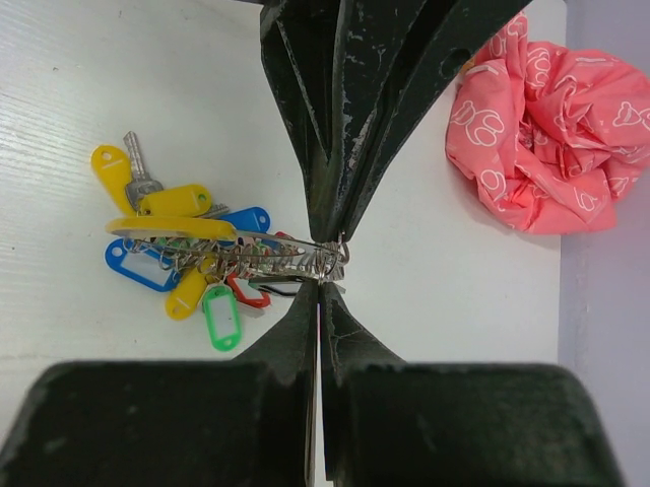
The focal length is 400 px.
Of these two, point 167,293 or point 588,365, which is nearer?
point 167,293

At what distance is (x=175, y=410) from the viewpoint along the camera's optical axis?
3.2 centimetres

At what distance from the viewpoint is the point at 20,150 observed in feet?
0.727

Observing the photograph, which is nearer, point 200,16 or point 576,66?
point 200,16

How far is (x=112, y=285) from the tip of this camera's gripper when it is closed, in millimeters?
162

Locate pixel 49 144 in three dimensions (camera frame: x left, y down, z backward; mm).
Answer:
(161, -59, -230)

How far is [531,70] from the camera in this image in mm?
472

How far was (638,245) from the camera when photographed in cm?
55.0

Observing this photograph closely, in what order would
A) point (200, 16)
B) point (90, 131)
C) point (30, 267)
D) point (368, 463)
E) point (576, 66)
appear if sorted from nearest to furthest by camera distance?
point (368, 463), point (30, 267), point (90, 131), point (200, 16), point (576, 66)

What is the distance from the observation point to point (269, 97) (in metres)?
0.318

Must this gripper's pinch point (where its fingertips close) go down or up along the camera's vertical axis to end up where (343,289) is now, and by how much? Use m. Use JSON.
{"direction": "down", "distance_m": 0.023}

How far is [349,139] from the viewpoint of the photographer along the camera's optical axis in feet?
0.388

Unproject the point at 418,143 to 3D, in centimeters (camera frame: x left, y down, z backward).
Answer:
(-10.1, -10.9, -42.5)

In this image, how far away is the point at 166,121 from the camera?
26.9 centimetres

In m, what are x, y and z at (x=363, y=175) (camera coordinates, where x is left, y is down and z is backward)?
(-0.013, -0.023, -0.131)

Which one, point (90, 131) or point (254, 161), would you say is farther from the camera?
point (254, 161)

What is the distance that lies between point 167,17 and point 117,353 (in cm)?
22.9

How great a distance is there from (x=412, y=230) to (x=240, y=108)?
21.1cm

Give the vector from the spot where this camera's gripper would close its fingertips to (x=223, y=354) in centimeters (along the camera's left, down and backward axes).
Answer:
(7.1, 6.2, -13.6)

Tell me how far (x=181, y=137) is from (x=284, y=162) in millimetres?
83

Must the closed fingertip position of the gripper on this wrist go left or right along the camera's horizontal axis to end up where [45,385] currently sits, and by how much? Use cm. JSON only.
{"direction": "left", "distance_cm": 2.2}

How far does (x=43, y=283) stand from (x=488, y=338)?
1.485 feet

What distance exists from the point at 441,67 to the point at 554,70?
483 millimetres

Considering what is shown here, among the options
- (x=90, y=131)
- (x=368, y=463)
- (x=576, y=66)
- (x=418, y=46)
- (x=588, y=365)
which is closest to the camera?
(x=368, y=463)

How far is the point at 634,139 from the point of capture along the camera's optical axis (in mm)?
466

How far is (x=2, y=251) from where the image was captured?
215 millimetres
